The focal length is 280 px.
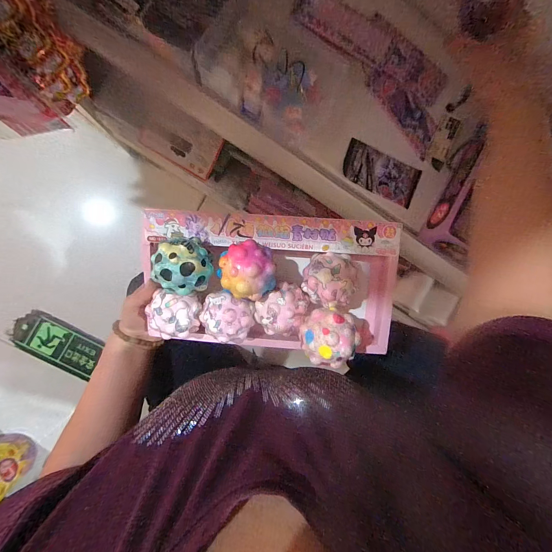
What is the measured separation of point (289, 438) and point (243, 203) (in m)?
0.583

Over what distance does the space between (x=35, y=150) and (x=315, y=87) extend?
92.4cm

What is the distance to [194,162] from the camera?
624mm

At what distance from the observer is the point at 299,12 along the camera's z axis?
38.7 cm

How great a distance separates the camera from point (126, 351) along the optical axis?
0.379 meters

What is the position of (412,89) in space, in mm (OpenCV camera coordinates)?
(207, -283, 423)

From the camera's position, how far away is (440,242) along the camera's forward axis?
0.408 metres

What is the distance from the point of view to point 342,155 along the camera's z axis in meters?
0.406

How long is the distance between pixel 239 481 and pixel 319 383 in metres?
0.124

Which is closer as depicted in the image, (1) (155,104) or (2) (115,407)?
(2) (115,407)

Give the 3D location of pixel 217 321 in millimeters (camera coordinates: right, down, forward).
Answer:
(-67, 51, 318)

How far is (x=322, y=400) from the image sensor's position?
268mm

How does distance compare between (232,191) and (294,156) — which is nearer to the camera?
(294,156)

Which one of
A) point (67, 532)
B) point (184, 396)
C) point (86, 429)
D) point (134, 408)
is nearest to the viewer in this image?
point (67, 532)

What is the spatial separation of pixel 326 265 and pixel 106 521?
0.278m

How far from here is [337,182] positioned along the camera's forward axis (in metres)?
0.411

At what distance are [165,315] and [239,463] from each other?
17.2 centimetres

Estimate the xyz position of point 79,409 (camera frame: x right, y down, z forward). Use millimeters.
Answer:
(-252, 172, 358)

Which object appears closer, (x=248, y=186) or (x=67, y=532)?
(x=67, y=532)

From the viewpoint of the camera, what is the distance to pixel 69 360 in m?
0.866

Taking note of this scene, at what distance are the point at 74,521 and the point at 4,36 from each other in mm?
508

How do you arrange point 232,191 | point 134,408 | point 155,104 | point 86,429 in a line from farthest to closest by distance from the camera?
1. point 232,191
2. point 155,104
3. point 134,408
4. point 86,429

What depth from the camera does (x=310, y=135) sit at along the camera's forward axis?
388mm
